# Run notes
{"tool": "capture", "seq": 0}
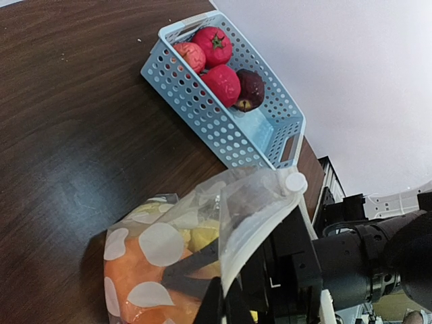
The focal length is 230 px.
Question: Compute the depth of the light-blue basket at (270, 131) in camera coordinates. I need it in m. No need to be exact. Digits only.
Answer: 0.50

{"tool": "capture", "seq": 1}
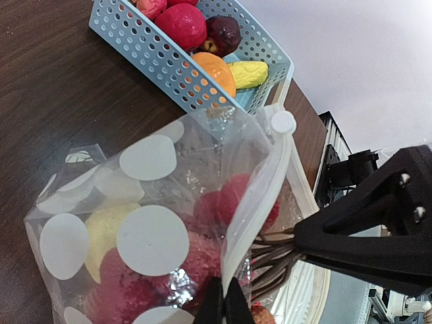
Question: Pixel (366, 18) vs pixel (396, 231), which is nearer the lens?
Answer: pixel (396, 231)

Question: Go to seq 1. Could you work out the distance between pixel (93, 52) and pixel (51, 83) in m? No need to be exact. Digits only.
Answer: 0.07

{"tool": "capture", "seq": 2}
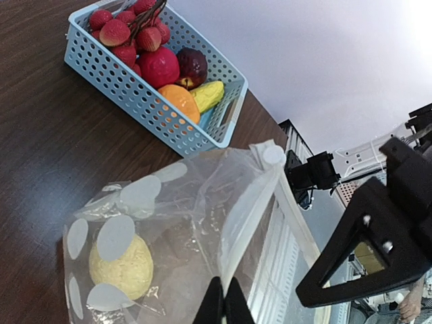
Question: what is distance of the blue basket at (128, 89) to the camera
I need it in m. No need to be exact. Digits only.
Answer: 0.28

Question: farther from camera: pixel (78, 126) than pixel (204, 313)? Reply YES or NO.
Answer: YES

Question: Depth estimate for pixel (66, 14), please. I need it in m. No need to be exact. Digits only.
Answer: 0.28

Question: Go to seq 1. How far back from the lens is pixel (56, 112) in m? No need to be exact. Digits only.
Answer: 0.20

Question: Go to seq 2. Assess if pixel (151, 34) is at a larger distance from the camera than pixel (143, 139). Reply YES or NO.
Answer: NO

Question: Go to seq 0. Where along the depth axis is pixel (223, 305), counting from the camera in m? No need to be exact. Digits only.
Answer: 0.07

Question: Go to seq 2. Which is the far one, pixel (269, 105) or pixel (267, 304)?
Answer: pixel (269, 105)

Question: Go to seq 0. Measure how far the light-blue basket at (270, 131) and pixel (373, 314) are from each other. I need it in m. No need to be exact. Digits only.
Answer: 0.97

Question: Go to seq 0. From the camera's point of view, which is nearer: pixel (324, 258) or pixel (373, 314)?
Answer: pixel (324, 258)

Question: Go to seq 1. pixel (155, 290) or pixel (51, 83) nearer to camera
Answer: pixel (155, 290)

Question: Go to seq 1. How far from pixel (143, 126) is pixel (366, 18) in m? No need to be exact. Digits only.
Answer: 0.55

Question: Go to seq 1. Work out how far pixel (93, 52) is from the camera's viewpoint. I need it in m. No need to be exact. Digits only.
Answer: 0.23

